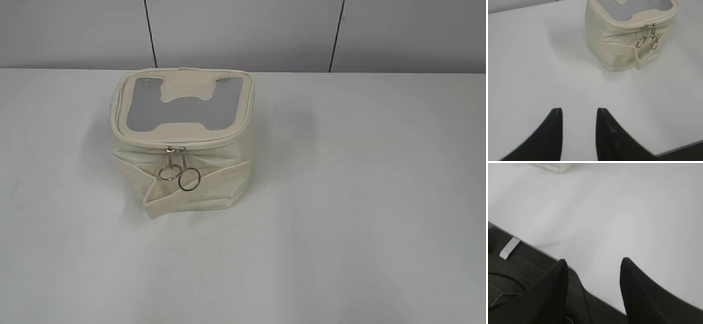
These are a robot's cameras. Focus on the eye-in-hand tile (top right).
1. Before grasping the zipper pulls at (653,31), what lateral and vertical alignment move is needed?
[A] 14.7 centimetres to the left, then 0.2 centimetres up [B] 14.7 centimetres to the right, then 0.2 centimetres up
B
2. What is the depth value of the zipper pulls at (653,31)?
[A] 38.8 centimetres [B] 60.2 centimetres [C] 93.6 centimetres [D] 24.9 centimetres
A
